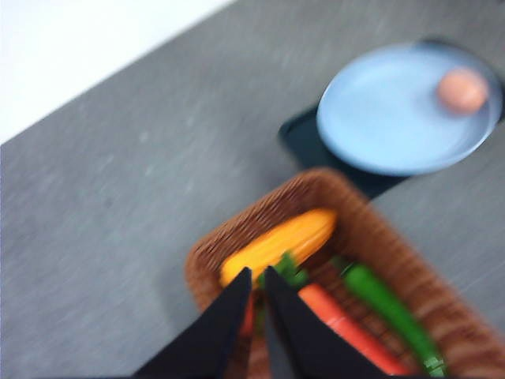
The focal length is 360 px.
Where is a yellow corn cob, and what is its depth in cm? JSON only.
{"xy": [302, 234], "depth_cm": 37.5}
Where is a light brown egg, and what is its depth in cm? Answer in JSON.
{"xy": [461, 90], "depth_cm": 44.1}
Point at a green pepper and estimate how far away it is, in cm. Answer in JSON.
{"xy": [361, 282], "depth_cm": 34.4}
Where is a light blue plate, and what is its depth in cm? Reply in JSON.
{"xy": [383, 120], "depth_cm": 48.1}
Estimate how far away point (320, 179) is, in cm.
39.3
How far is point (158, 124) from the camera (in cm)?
60.2
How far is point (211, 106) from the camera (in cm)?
58.9
